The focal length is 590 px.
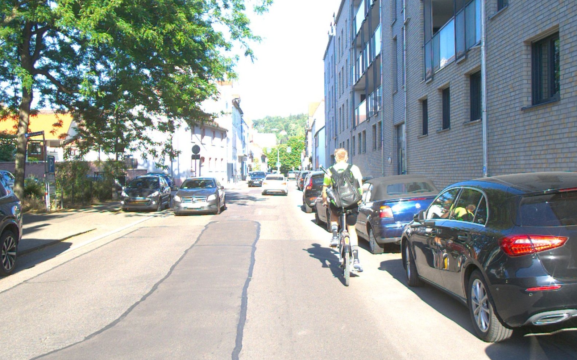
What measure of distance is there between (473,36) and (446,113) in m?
3.45

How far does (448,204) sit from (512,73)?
21.5 feet

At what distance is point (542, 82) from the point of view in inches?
455

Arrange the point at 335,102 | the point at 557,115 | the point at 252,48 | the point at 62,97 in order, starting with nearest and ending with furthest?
1. the point at 557,115
2. the point at 252,48
3. the point at 62,97
4. the point at 335,102

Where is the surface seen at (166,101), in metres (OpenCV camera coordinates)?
(-4.96, -3.06, 23.65)

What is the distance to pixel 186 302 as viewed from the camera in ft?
23.5

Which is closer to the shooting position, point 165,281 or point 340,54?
point 165,281

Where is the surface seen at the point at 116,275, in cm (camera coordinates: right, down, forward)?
(-278, 147, 939)

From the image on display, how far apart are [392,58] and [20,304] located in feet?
69.1

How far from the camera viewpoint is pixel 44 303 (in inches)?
297

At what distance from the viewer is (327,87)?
2457 inches

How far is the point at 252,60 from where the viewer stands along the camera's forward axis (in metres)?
20.8

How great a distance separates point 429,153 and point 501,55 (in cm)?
679

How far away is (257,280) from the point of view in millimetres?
8597

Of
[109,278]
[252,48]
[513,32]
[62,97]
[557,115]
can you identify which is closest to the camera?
[109,278]

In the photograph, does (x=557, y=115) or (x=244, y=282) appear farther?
(x=557, y=115)

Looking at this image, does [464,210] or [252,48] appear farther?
[252,48]

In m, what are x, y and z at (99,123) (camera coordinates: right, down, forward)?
(-10.03, -2.87, 30.80)

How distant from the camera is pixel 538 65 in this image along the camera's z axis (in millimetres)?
11597

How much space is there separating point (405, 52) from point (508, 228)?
1813 cm

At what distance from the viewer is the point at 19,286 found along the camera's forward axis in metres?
9.07

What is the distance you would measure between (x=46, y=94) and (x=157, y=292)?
871 inches

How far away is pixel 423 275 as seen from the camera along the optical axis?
7916mm
